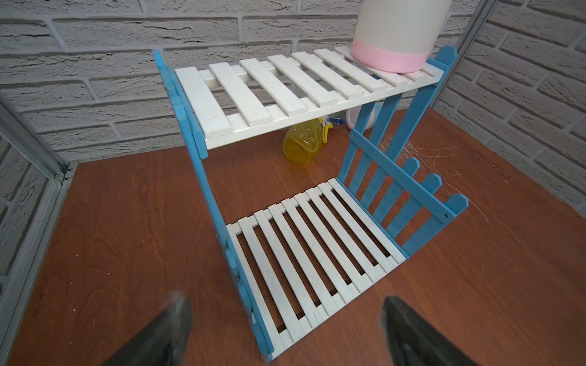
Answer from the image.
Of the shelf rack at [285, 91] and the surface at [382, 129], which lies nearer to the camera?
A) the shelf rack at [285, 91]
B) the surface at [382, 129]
A
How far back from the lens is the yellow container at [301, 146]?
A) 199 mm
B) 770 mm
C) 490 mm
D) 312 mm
C
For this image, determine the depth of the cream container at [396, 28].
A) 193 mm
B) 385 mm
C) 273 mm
A
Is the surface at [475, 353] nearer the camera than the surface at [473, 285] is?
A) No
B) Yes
B
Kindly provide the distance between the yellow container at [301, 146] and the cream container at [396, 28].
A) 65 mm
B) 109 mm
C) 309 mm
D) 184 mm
C
